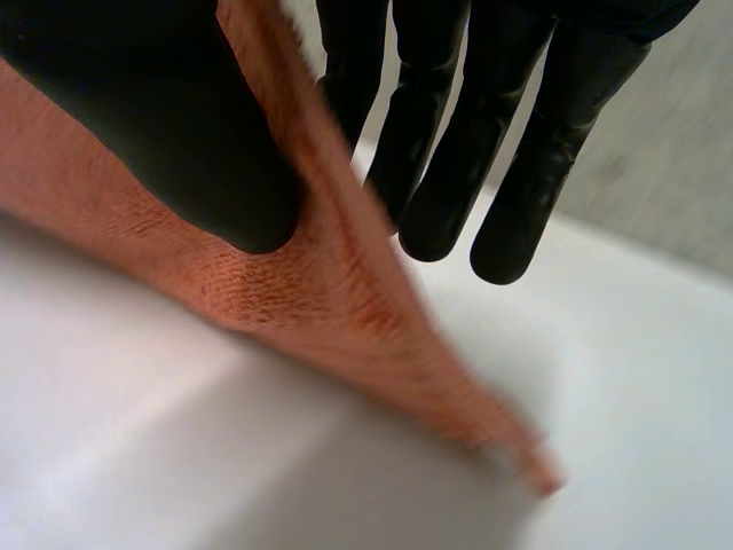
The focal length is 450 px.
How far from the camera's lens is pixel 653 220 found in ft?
1.603

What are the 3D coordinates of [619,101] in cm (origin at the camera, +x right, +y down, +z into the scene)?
(27.5, -18.2, 48.0)

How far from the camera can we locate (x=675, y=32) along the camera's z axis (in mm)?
441

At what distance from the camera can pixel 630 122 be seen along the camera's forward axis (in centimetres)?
47.9

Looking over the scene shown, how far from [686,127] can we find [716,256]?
0.136m

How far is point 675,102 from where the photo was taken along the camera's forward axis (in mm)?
454

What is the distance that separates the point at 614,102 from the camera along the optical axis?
1.583 feet

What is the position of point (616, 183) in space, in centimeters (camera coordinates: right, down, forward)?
(28.4, -9.7, 50.0)

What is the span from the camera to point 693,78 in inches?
17.40

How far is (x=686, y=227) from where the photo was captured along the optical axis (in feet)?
1.553

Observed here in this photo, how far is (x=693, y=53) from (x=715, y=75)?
30 mm

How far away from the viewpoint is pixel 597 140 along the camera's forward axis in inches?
19.66

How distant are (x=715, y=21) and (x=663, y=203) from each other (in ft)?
0.569
